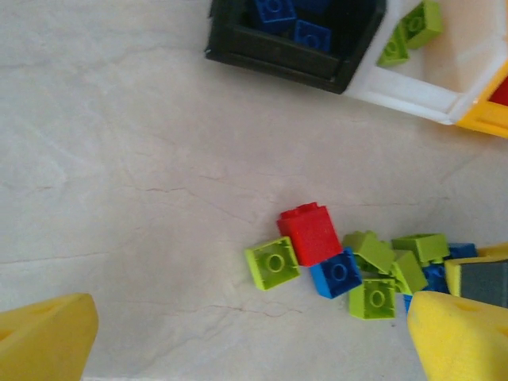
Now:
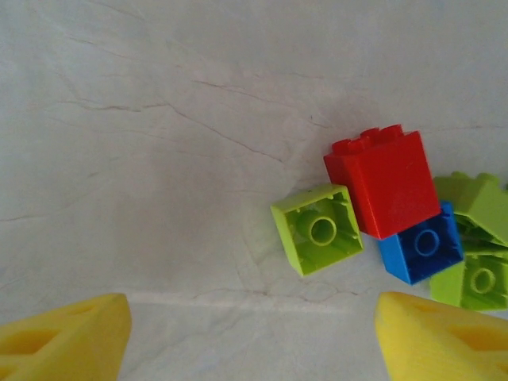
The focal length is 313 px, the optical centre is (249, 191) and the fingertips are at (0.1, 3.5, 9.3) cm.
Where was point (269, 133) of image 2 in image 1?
[243, 206]
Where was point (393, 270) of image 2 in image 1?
[321, 291]
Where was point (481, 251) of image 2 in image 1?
[373, 278]
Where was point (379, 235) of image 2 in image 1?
[307, 264]
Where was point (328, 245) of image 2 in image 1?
[279, 272]
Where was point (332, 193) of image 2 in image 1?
[280, 239]
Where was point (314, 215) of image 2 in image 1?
[270, 253]
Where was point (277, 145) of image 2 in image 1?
[248, 214]
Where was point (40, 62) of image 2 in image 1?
[115, 163]
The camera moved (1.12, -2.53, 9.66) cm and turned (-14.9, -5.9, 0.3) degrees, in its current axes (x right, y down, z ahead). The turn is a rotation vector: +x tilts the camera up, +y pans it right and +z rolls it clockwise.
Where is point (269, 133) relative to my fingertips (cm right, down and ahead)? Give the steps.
Same point in image 1: (243, 206)
Lens distortion: small, but there's too little parallax to triangulate reliably
Depth ≈ 15.0 cm
Right of the camera = (x - centre x) × depth / focal length = (269 - 249) × 15.0 / 313 = 1.0 cm
Down from the camera = (y - centre y) × depth / focal length = (133 - 191) × 15.0 / 313 = -2.8 cm
From the fingertips = (right, down, depth) - fingertips = (1.0, -2.8, 15.0) - (0.1, 3.5, 9.3) = (0.9, -6.3, 5.7) cm
Would closing now pinch that exact spot? no
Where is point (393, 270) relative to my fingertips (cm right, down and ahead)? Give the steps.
Same point in image 1: (321, 291)
Lens distortion: small
Without the rotation = (321, 291) rotated by (14.9, 5.9, -0.3) degrees = (352, 207)
Parallax in y = 207 - 270 = -63 px
Pixels from centre = 207 - 191 = 16 px
Depth = (focal length × move down - pixels from centre × move ahead) / parallax = (313 × (-2.53) - 16 × 9.66) / (-63) = (-791.89 - 154.56) / (-63) = -946.45 / (-63) = 15.0 cm
Right of the camera = (x - centre x) × depth / focal length = (393 - 249) × 15.0 / 313 = 6.9 cm
Down from the camera = (y - centre y) × depth / focal length = (270 - 191) × 15.0 / 313 = 3.8 cm
From the fingertips = (right, down, depth) - fingertips = (6.9, 3.8, 15.0) - (0.1, 3.5, 9.3) = (6.8, 0.3, 5.7) cm
Would closing now pinch that exact spot? no
